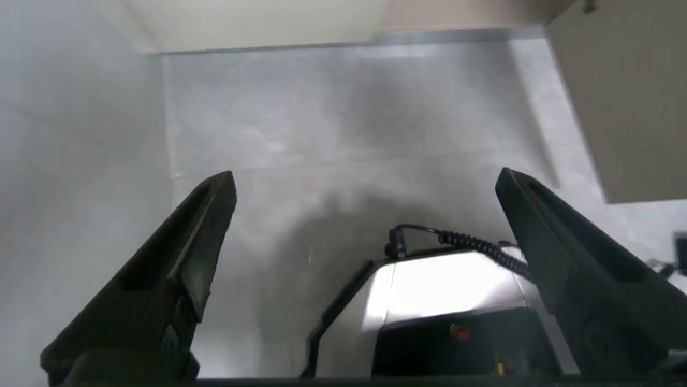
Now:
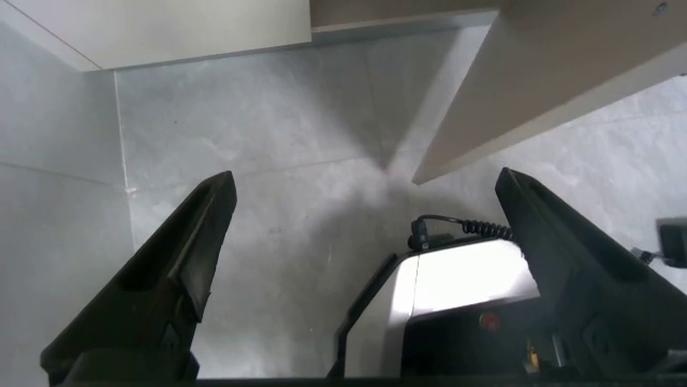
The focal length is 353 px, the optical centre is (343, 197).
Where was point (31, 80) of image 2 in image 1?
[109, 57]
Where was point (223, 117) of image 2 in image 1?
[273, 109]
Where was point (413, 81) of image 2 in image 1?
[458, 86]
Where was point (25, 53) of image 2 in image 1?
[106, 29]
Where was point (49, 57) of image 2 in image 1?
[122, 35]
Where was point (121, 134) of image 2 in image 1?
[169, 119]
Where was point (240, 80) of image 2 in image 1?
[292, 73]
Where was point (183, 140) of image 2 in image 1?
[231, 129]
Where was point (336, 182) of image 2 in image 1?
[380, 180]
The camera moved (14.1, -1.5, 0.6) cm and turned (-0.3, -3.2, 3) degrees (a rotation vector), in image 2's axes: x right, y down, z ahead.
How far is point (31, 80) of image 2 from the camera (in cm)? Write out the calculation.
In image 1: (109, 57)
Lens distortion: small
Without the rotation = (109, 57) rotated by (0.3, 3.2, -3) degrees = (129, 71)
Shift in x = 129 - 31 = 98 px
Pixels from centre = 129 - 343 = -214 px
Depth = (focal length * move right - pixels from centre * move ahead) / shift = (353 * 14.1 - (-214) * 0.6) / 98 = (4977.3 - (-128.4)) / 98 = 5105.7 / 98 = 52.1 cm
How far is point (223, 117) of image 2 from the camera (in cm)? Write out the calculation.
In image 1: (273, 109)
Lens distortion: small
Without the rotation = (273, 109) rotated by (0.3, 3.2, -3) degrees = (289, 111)
Shift in x = 289 - 223 = 66 px
Pixels from centre = 289 - 343 = -54 px
Depth = (focal length * move right - pixels from centre * move ahead) / shift = (353 * 14.1 - (-54) * 0.6) / 66 = (4977.3 - (-32.4)) / 66 = 5009.7 / 66 = 75.9 cm
